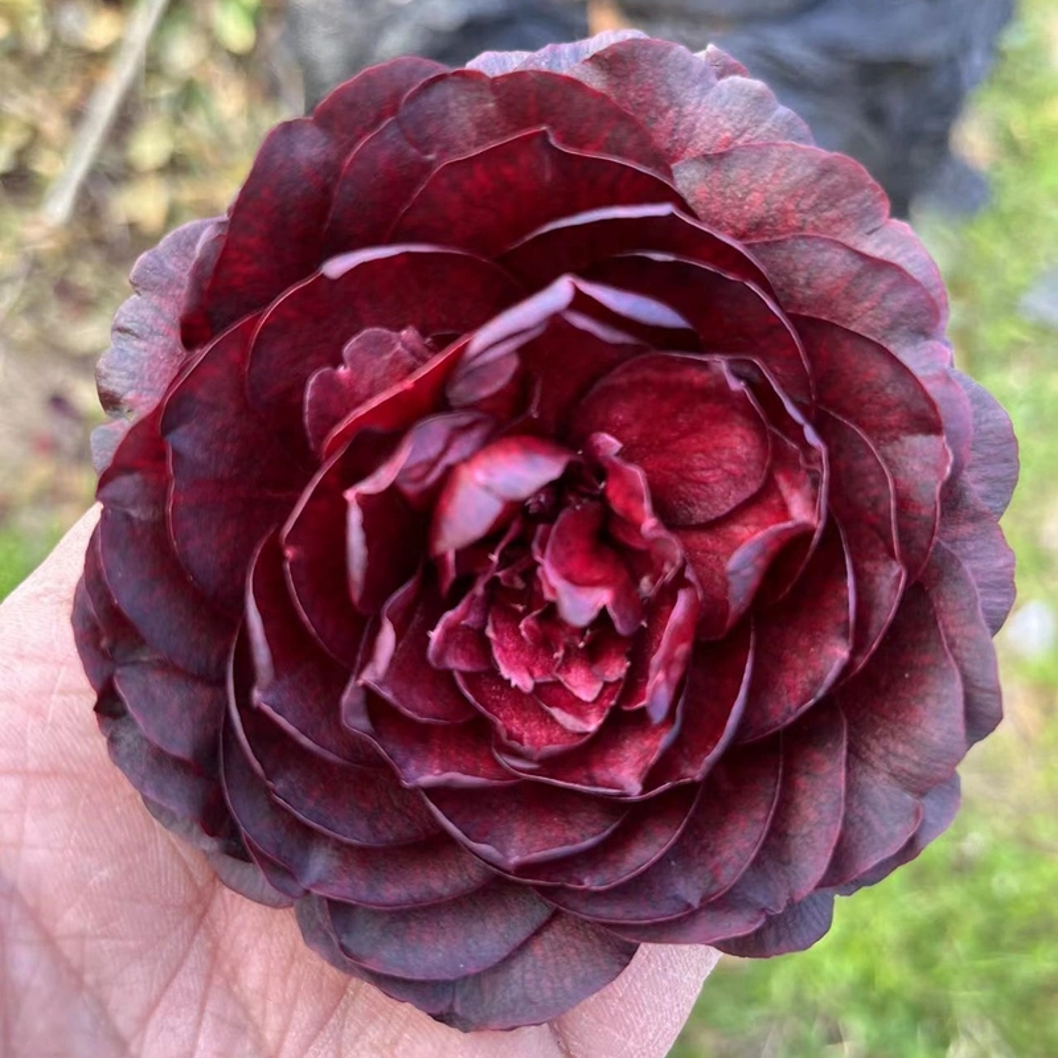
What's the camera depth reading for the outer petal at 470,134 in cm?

17.3 cm

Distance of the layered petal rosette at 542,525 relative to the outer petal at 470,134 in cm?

4.0 cm

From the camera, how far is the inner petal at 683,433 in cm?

17.7 cm

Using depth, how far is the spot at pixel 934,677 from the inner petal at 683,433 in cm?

3.6 cm

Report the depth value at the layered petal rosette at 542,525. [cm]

17.7 cm

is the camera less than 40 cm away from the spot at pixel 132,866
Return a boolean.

True

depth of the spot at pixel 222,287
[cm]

17.4 cm

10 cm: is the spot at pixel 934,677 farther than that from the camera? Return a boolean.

True

